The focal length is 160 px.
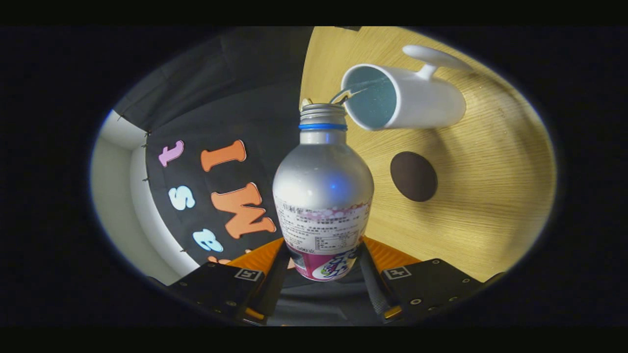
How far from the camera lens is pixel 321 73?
0.298 metres

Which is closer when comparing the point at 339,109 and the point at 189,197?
the point at 339,109

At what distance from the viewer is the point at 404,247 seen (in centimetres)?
25.6

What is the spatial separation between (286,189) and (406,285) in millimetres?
89

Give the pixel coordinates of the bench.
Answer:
(490, 196)

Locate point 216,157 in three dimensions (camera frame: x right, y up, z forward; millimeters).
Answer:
(-427, 123, 578)

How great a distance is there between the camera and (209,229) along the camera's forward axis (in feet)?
2.075

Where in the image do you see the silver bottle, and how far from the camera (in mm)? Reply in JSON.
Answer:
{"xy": [322, 196], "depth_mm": 81}

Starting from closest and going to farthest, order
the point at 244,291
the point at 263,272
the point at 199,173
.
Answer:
the point at 244,291
the point at 263,272
the point at 199,173

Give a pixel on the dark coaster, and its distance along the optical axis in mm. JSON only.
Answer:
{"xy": [413, 176], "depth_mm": 175}

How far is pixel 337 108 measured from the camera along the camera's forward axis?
85mm

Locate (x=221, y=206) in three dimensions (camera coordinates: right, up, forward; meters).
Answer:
(-0.429, -0.119, 0.623)

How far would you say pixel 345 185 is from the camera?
3.25 inches

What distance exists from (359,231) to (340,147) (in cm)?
6.4

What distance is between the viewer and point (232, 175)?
0.614 m

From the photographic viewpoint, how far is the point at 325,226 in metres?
0.088

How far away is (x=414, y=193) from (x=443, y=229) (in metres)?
0.070

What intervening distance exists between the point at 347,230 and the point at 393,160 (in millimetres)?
155

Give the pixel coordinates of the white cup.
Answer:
(417, 98)

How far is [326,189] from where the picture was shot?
8.1 centimetres

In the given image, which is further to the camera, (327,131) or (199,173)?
(199,173)
